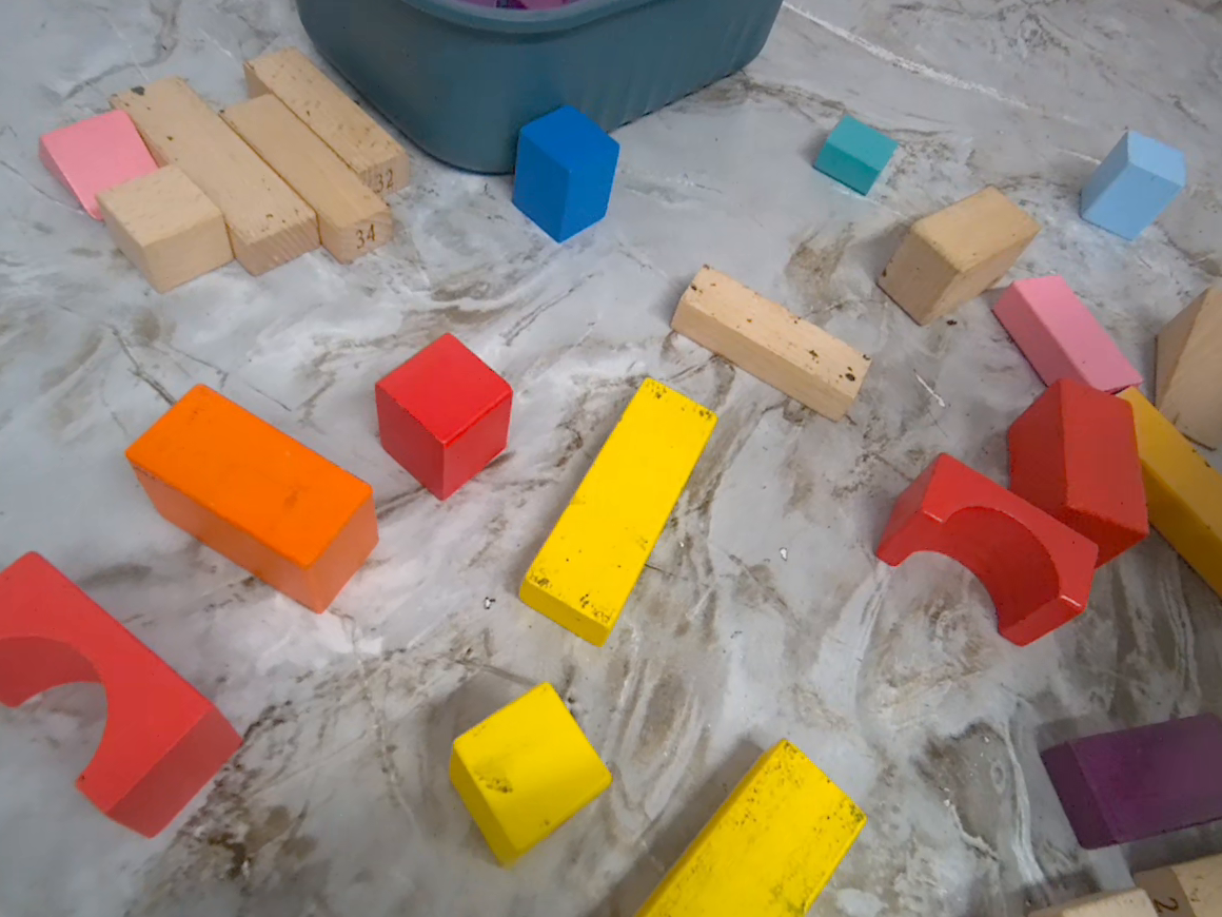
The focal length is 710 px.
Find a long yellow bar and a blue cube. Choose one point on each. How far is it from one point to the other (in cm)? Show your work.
Long yellow bar: pixel (1214, 528), depth: about 25.9 cm
Blue cube: pixel (1137, 181), depth: about 34.5 cm
Gap across the image: about 16.7 cm
Depth gap = 34.5 - 25.9 = 8.6 cm
Distance = sqrt(gap across the image^2 + depth gap^2) = sqrt(16.7^2 + 8.6^2) = 18.8 cm
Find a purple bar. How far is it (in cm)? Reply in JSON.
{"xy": [1158, 778], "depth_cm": 20.8}
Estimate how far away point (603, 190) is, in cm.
28.1
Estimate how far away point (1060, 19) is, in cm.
47.0
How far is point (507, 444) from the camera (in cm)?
23.2
